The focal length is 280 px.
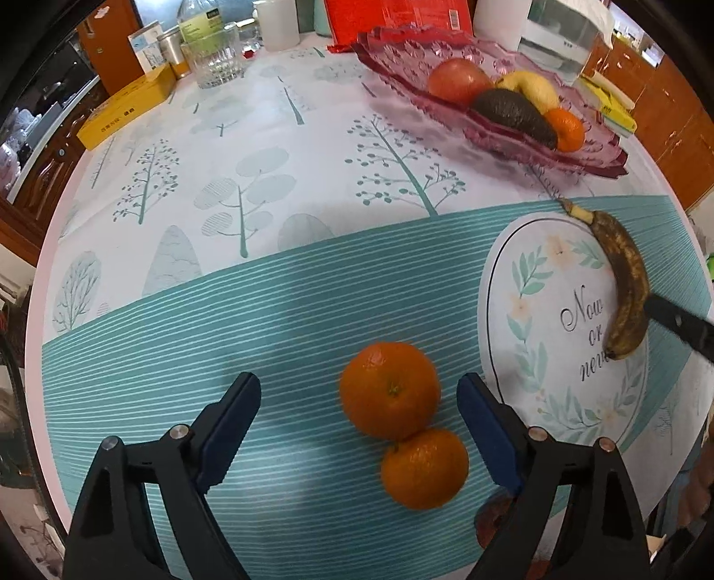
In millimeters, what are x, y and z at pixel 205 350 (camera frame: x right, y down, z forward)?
(-90, 29, 145)

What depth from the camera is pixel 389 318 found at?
0.152 metres

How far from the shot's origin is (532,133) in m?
0.151

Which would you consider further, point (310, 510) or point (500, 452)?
point (310, 510)

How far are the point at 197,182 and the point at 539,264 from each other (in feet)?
0.910

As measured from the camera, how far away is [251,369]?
0.143 metres

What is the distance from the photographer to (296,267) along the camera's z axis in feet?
0.531

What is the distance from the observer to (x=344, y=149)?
0.196 meters

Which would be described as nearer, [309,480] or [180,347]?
[309,480]

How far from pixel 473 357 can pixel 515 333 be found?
0.034 m

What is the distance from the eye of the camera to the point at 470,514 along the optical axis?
0.114m

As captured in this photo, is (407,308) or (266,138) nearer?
(407,308)

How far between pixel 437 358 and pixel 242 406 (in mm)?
102

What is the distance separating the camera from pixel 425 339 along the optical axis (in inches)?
5.84

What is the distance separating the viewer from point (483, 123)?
0.381 ft

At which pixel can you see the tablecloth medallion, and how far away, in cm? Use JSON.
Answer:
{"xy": [580, 330], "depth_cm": 14.8}

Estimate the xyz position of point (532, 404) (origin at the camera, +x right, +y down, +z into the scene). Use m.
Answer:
(0.109, 0.062, 0.134)

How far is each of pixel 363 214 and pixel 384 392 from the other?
117 mm
